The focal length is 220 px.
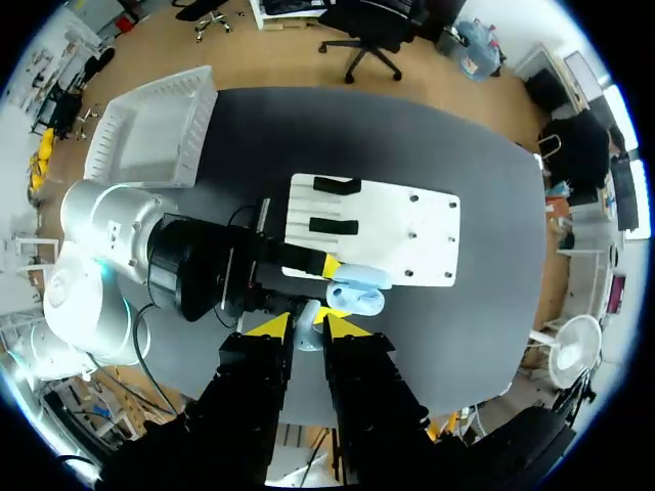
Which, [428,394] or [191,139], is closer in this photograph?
[191,139]

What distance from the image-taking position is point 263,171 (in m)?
0.34

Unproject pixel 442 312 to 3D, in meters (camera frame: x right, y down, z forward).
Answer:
(0.230, 0.134, 0.327)

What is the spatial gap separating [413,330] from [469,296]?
0.432 feet

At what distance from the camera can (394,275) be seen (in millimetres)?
324

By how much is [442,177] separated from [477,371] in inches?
17.58

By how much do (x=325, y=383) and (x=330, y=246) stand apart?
24.8 cm

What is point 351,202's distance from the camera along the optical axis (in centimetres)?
32.7

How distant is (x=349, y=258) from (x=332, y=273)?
0.496 ft

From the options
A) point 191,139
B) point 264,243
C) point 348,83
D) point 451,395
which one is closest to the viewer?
point 264,243

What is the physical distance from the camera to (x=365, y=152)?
0.34 metres

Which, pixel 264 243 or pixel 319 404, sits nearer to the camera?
pixel 264 243

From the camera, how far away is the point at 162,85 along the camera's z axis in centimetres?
28.6

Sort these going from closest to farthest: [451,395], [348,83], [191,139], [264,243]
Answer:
[264,243] < [191,139] < [451,395] < [348,83]

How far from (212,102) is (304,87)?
0.605 feet

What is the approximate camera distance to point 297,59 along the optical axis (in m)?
1.12

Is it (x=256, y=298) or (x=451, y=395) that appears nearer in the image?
(x=256, y=298)

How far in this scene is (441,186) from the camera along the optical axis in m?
0.33

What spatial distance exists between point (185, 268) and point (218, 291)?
0.160ft

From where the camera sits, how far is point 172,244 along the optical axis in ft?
0.34

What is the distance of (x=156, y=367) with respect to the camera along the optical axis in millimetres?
328

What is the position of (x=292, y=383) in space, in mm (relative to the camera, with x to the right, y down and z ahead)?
(-42, 261, 326)

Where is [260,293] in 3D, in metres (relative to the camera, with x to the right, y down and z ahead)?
(-0.049, 0.048, 0.184)
